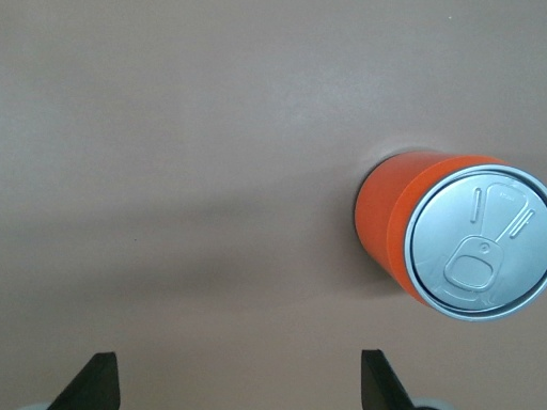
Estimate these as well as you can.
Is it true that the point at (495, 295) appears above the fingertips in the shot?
Yes.
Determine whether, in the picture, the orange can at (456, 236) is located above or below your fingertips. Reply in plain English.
In the picture, the orange can at (456, 236) is above the fingertips.
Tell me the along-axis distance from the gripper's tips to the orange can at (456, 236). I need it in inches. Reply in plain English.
Along the gripper's pointing direction, the orange can at (456, 236) lies ahead of the fingertips by 10.0 in.
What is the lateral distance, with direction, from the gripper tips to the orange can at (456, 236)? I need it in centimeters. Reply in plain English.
Seen from the wrist camera, the orange can at (456, 236) is offset from the fingertips by 20.6 cm right.
